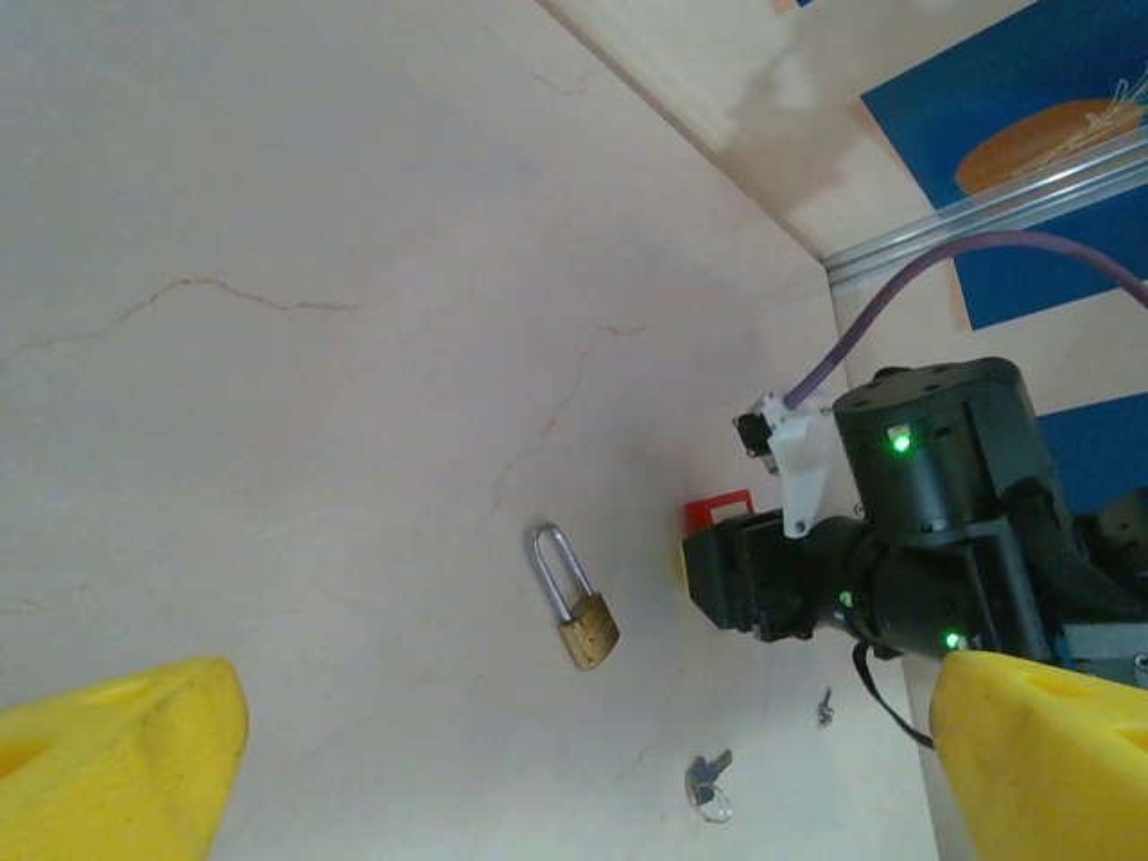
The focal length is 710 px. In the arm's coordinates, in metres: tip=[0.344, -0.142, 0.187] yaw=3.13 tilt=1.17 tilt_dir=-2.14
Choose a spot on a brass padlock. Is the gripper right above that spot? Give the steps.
Brass padlock: pixel (587, 628)
Spot straight below the gripper: (109, 732)
Offset right in the image ≈ 0.191 m
Offset up in the image ≈ 0.051 m
Image right, in the arm's axes = (cos(yaw), sin(yaw)) = (cos(3.13), sin(3.13)) = (-1.000, 0.012)
Image up, in the arm's axes = (-sin(yaw), cos(yaw)) = (-0.012, -1.000)
Move = offset right · image right + offset up · image up = 0.191 · (-1.000, 0.012) + 0.051 · (-0.012, -1.000) = (-0.192, -0.049) m
Goal = tip + move = (0.344, -0.142) + (-0.192, -0.049) = (0.152, -0.191) m
Length of the move = √((-0.192)² + (-0.049)²) = 0.198 m
Lined up (within 0.02 m)? 0.198 ≥ 0.02, so no
